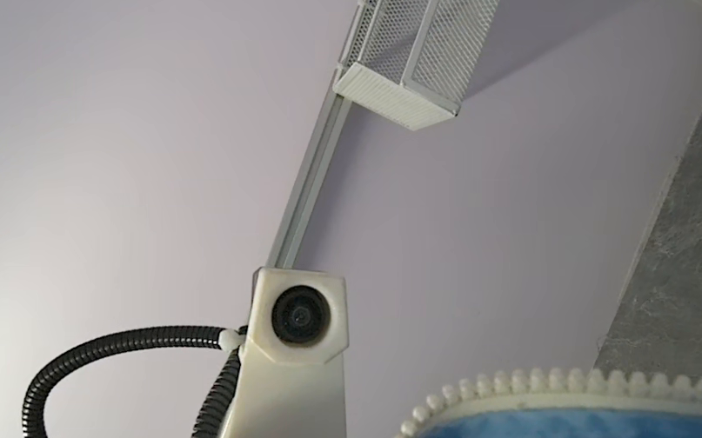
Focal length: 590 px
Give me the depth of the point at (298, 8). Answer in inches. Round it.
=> Around 27 in
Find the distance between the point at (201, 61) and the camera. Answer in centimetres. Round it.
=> Around 67 cm
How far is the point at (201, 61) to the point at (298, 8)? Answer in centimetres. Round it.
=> Around 12 cm
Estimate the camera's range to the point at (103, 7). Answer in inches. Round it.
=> Around 26 in
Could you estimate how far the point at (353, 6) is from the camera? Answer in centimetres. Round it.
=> Around 68 cm
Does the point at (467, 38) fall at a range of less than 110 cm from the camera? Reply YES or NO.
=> YES
